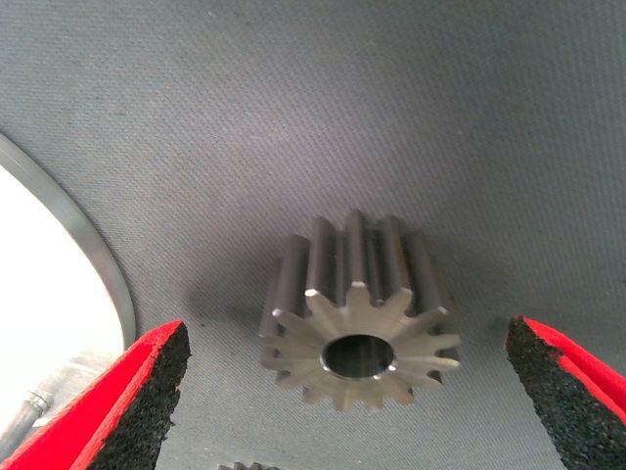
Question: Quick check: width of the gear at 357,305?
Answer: 1.6 inches

